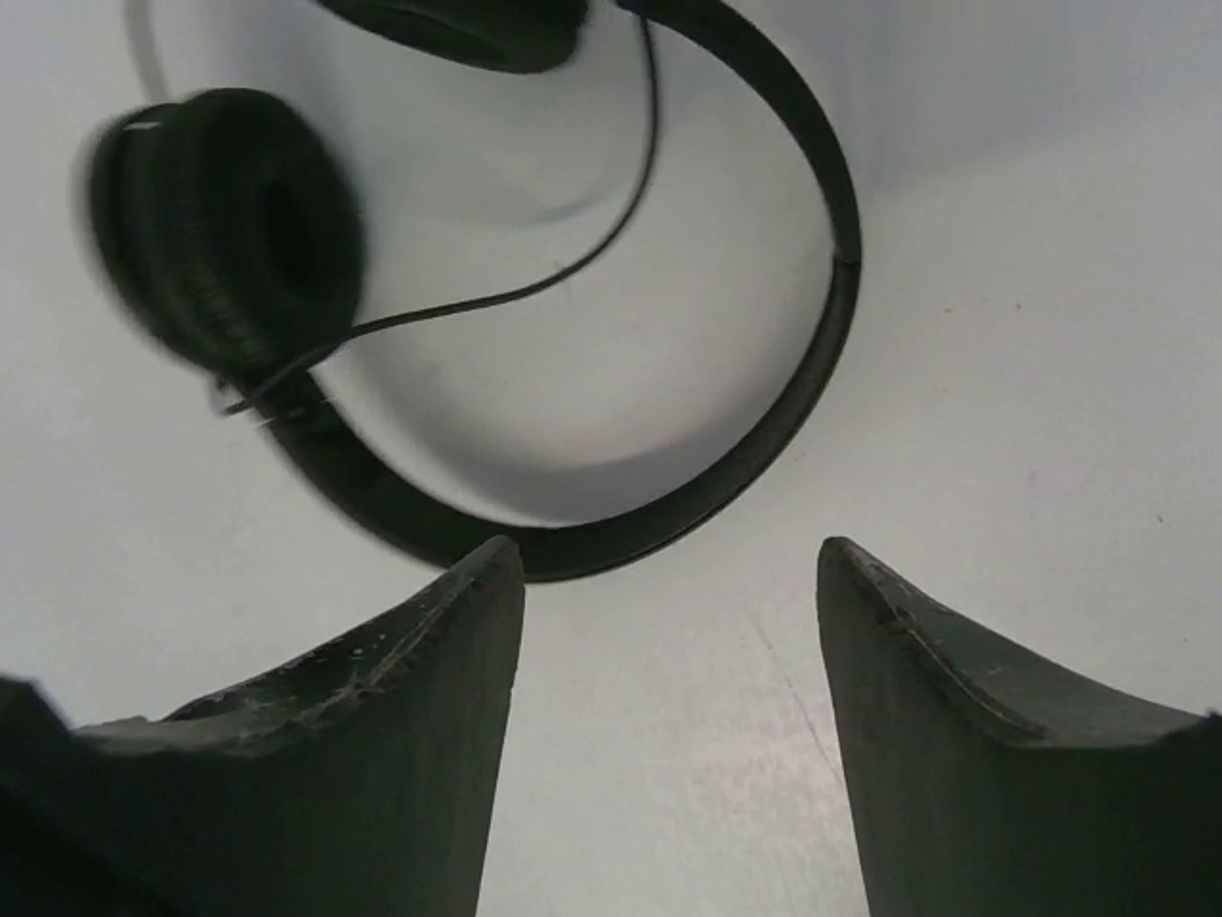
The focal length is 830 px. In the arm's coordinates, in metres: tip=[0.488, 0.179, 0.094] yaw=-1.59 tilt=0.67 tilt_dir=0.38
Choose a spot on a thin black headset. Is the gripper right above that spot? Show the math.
Thin black headset: pixel (228, 230)
Spot straight below the gripper: (747, 460)
Offset right in the image ≈ -0.111 m
Offset up in the image ≈ 0.059 m
Image right, in the arm's axes = (cos(yaw), sin(yaw)) = (cos(-1.59), sin(-1.59)) = (-0.019, -1.000)
Image up, in the arm's axes = (-sin(yaw), cos(yaw)) = (1.000, -0.019)
Move = offset right · image right + offset up · image up = -0.111 · (-0.019, -1.000) + 0.059 · (1.000, -0.019) = (0.061, 0.110) m
New position = tip + move = (0.488, 0.179) + (0.061, 0.110) = (0.549, 0.289) m
Distance to move = √(0.061² + 0.110²) = 0.126 m
Lined up (within 0.02 m)? 0.126 ≥ 0.02, so no
